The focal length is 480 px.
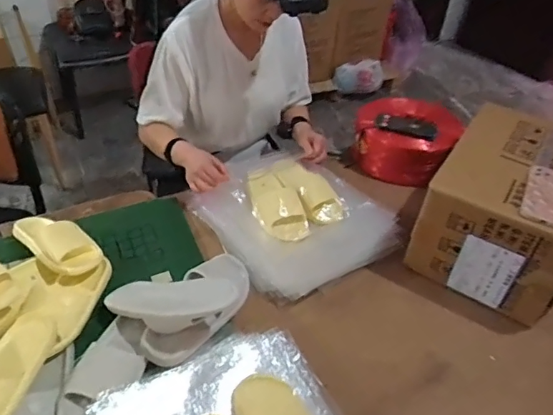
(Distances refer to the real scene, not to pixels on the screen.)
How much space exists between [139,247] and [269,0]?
57.6cm

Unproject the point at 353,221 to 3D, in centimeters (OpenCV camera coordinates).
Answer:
(17.0, 3.1, 105.3)

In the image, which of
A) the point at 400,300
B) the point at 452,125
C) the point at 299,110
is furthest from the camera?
the point at 299,110

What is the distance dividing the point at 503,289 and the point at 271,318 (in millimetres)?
447

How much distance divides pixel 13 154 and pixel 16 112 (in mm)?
122

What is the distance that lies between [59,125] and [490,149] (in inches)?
71.37

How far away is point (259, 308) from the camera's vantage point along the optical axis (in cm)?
94.8

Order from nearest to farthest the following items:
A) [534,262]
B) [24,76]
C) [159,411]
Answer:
[159,411] → [534,262] → [24,76]

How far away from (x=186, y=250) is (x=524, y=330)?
0.695 meters

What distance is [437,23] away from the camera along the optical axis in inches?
101.62

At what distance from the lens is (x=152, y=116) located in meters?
1.207

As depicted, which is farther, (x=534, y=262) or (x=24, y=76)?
(x=24, y=76)

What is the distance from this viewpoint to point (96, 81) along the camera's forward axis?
2068mm

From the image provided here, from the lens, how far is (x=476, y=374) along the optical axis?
0.840 meters

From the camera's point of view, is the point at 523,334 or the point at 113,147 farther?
the point at 113,147

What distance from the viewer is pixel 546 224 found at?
0.800 metres

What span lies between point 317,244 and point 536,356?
1.506 feet

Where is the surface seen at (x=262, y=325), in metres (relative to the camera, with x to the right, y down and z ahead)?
(-0.028, 0.229, 0.929)

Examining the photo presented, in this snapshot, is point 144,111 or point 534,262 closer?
point 534,262

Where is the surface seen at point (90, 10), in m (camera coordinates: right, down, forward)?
(-0.784, -0.831, 2.033)

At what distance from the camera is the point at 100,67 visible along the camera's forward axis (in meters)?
2.042

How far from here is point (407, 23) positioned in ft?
7.742

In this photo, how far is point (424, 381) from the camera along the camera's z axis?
33.05 inches
